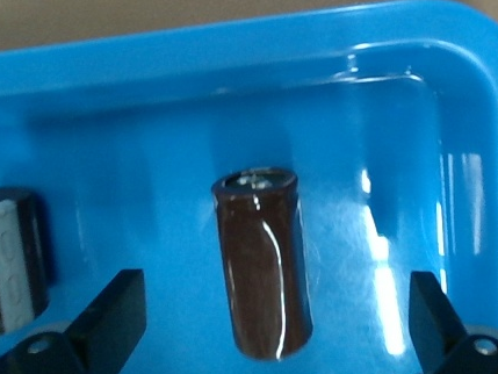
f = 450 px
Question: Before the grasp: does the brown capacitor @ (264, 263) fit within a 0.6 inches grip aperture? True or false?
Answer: False.

